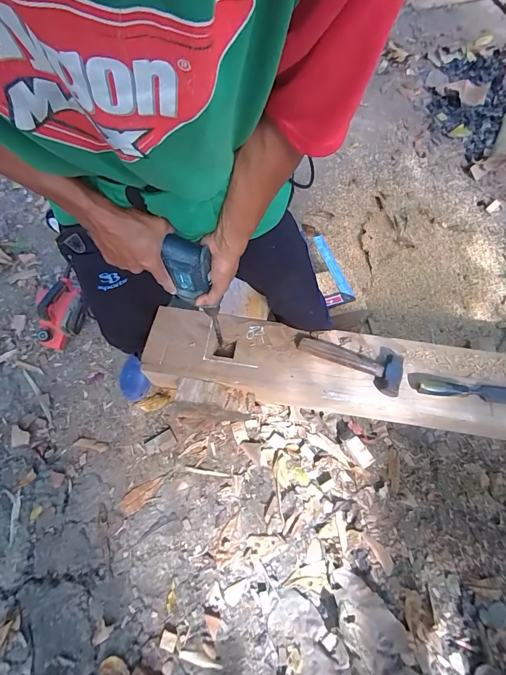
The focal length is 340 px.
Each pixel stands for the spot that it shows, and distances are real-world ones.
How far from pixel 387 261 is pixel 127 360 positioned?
1.033 m

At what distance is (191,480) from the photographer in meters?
1.064

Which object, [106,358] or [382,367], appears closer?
[382,367]

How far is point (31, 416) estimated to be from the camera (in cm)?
114.9

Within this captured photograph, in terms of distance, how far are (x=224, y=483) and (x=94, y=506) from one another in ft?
1.267

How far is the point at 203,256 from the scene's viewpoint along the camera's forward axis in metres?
0.504

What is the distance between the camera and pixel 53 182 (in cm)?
38.0

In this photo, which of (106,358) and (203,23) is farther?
(106,358)

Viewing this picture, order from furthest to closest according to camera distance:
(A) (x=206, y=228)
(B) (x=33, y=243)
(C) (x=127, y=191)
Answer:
(B) (x=33, y=243), (A) (x=206, y=228), (C) (x=127, y=191)

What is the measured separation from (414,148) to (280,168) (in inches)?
58.54

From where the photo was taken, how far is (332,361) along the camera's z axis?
78.5 centimetres

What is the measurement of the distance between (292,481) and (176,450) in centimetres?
37.0

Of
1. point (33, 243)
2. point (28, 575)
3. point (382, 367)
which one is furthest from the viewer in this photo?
point (33, 243)

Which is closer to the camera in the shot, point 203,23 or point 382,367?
point 203,23

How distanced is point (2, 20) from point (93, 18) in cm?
5.9

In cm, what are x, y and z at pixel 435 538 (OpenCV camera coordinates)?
(50.7, 55.2, 97.8)

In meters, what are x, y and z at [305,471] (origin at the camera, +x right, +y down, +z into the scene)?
(0.158, 0.400, 1.062)

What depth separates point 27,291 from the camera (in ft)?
4.317

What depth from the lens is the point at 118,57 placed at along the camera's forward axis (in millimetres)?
180

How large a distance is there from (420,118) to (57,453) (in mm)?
2064

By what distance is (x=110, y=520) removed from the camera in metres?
1.032

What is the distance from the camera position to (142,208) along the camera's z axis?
0.440 meters

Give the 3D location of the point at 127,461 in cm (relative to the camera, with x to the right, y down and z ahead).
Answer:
(-38.6, 37.8, 109.7)
